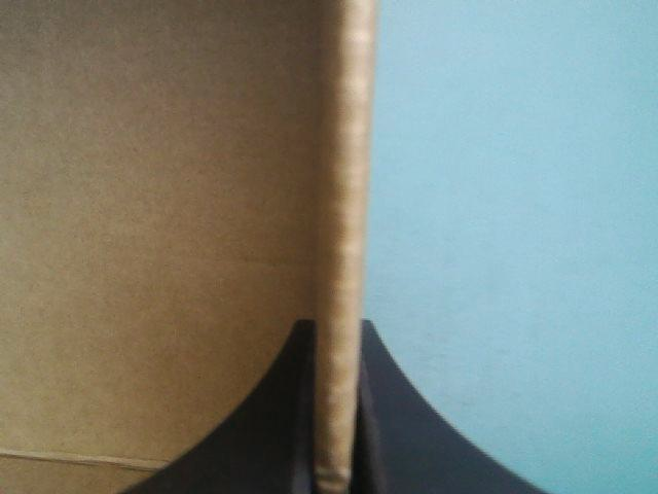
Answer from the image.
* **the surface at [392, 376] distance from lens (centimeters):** 9
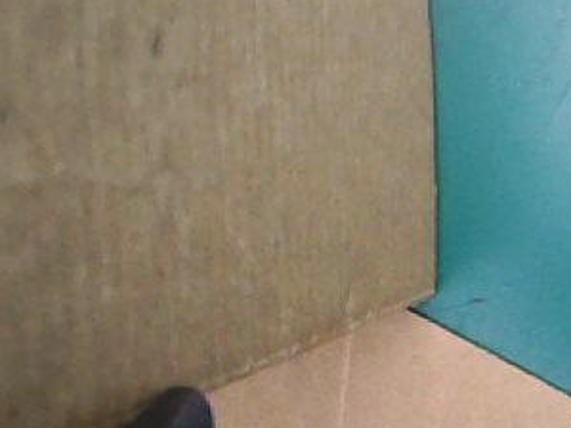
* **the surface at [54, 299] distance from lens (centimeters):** 11
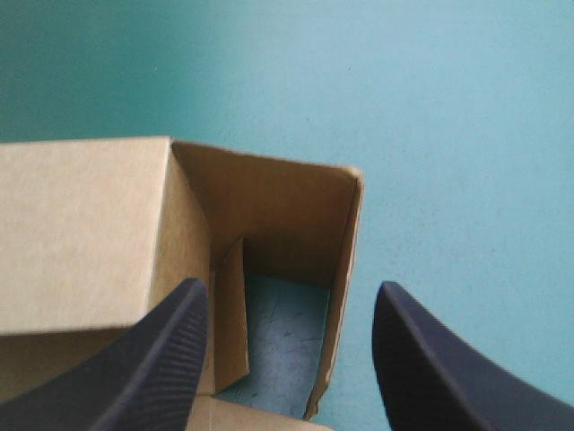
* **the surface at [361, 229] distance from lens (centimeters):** 41
